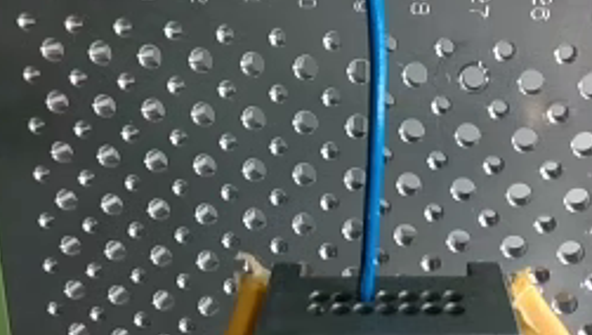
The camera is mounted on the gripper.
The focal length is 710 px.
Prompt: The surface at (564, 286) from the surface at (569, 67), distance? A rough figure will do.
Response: Approx. 3 in

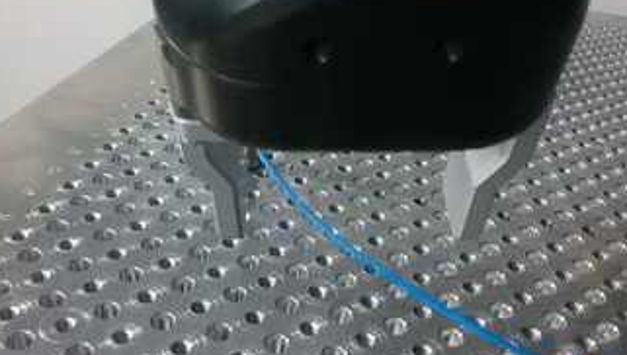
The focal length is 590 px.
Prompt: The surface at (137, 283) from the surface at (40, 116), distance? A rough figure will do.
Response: Approx. 6 in

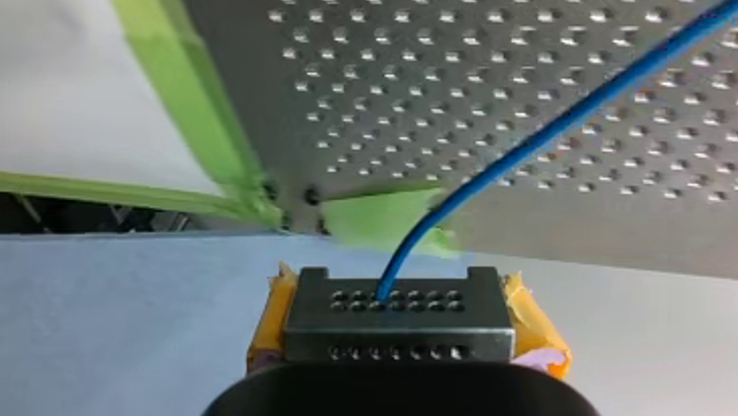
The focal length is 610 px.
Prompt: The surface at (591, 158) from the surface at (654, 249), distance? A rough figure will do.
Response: Approx. 3 in

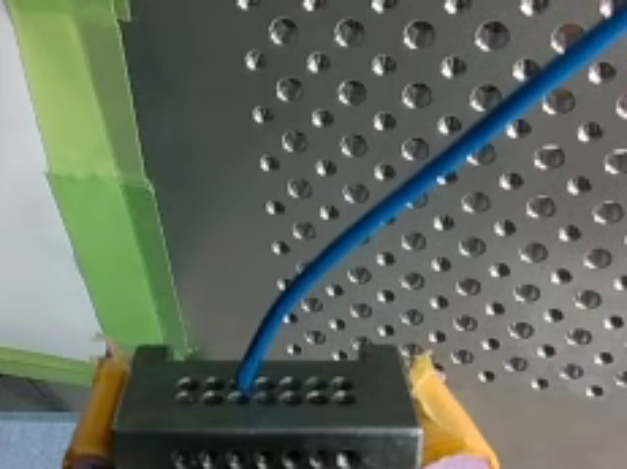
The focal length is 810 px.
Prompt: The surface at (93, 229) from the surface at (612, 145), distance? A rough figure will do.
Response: Approx. 8 in

